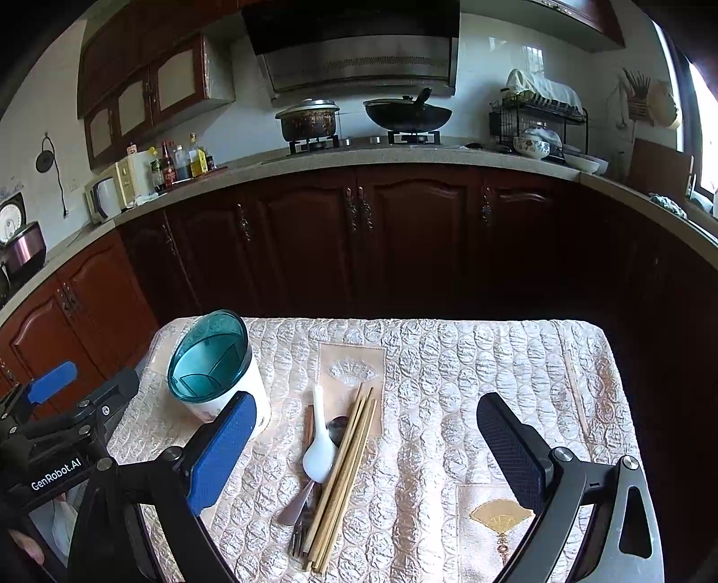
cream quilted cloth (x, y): [470, 367]
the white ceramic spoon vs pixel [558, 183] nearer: The white ceramic spoon.
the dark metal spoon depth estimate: 333 mm.
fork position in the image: [298, 532]
